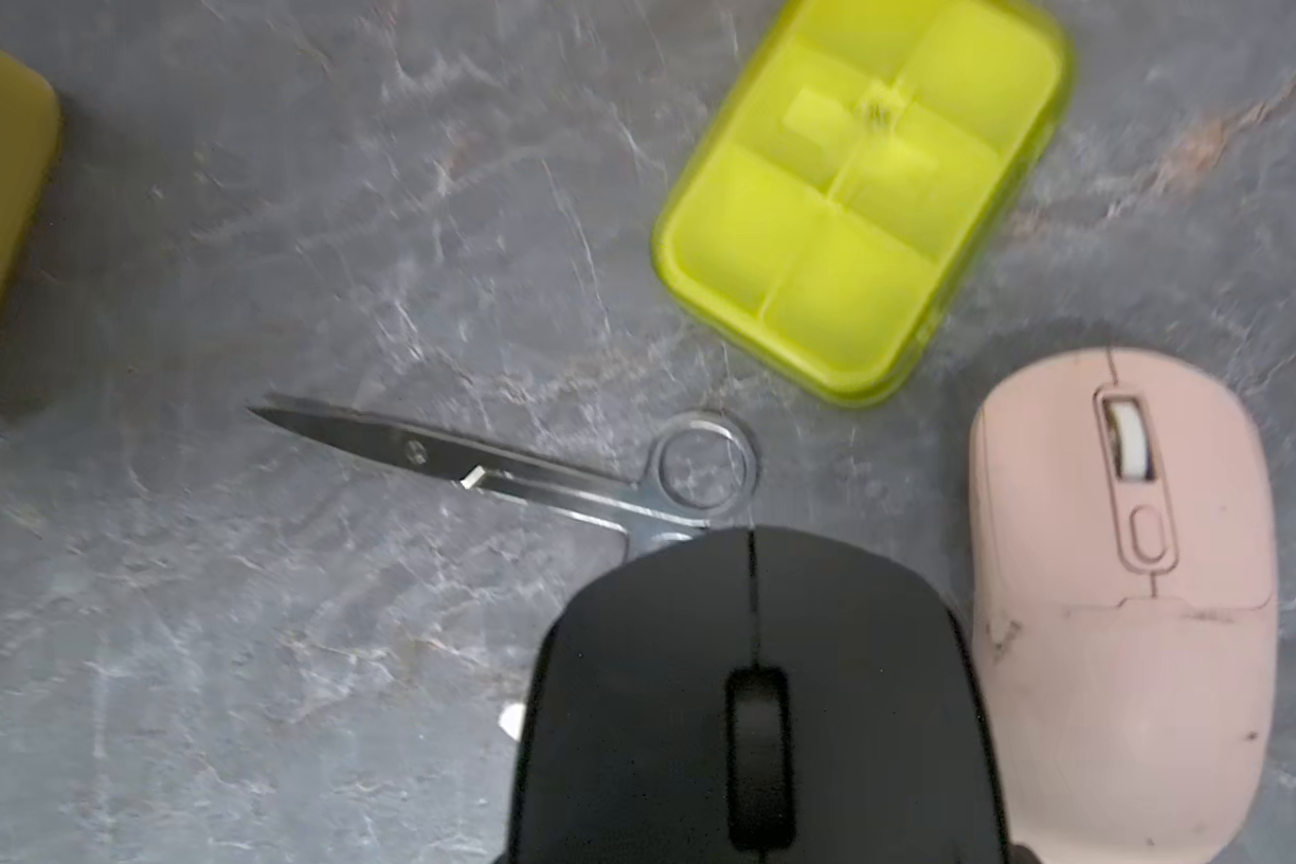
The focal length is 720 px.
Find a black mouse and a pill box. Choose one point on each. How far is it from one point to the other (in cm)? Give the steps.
Black mouse: at (752, 648), depth ≈ 8.2 cm
Pill box: at (863, 165), depth ≈ 16.5 cm
Difference across the image ≈ 9.1 cm
Depth difference = 16.5 - 8.2 = 8.3 cm
Total distance = √(difference across the image² + depth difference²) = √(9.1² + 8.3²) = 12.3 cm
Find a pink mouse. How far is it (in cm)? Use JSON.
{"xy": [1128, 628], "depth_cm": 13.5}
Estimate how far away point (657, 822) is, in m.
0.08
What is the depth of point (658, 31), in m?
0.20
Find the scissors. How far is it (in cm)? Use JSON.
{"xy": [491, 478], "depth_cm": 19.0}
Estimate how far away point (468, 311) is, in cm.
19.6
